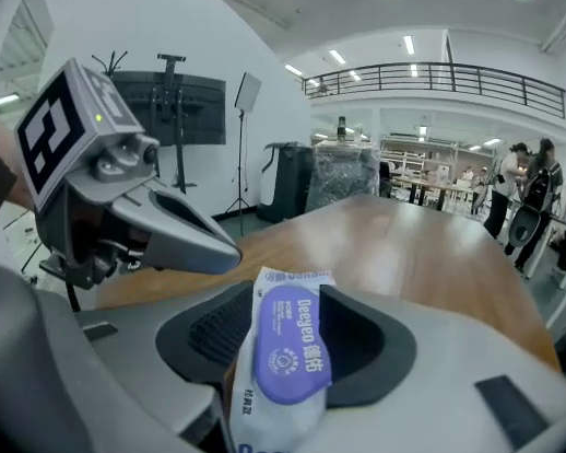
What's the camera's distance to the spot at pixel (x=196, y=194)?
It's roughly 1.72 m from the lens.
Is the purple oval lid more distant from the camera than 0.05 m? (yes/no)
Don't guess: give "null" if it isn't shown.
Yes
